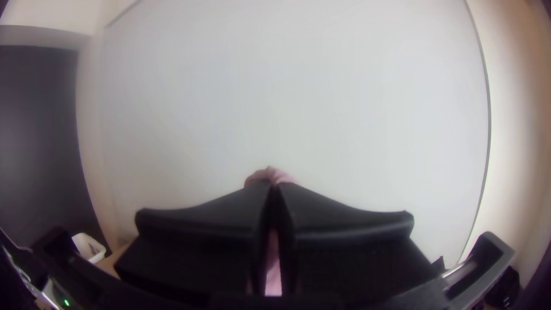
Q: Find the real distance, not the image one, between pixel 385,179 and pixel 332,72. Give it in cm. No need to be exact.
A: 34
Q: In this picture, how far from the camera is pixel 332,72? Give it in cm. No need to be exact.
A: 50
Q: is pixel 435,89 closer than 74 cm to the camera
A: Yes
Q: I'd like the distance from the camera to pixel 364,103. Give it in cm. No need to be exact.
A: 49
